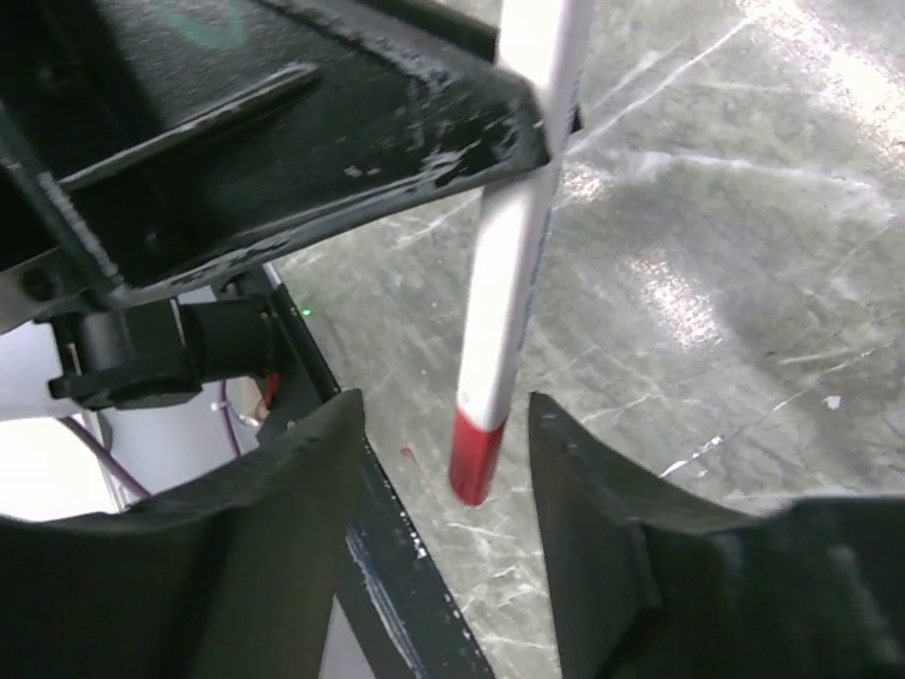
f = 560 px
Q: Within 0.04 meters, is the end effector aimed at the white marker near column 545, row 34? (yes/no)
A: no
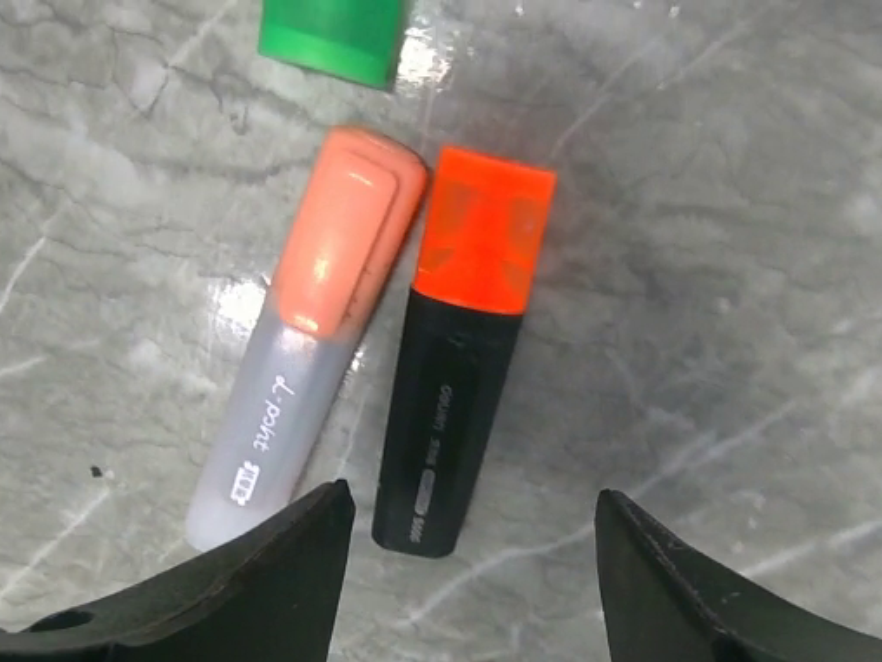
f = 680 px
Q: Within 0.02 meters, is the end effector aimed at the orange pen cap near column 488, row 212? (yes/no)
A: no
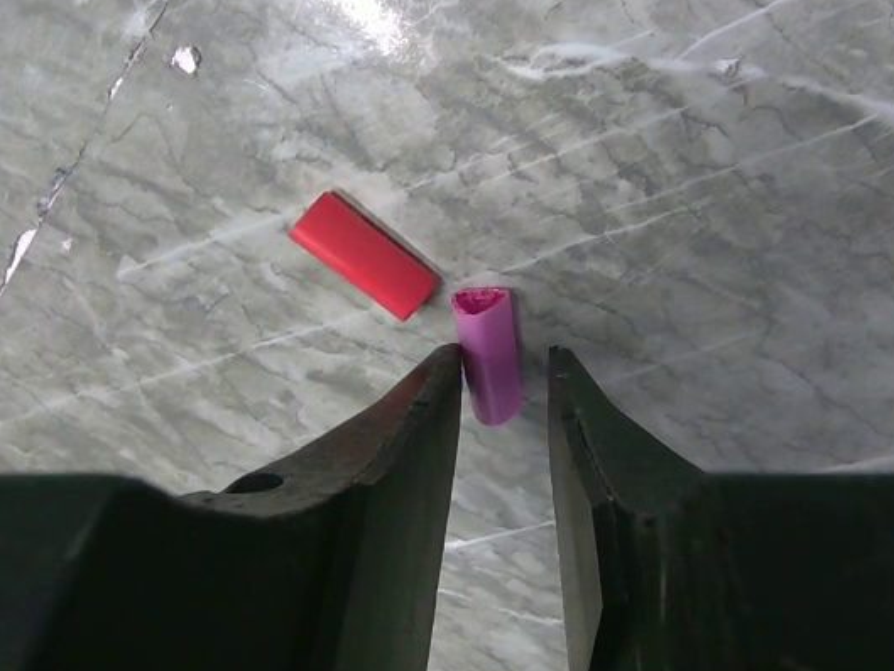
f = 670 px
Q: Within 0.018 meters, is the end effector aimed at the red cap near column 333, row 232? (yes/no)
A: no
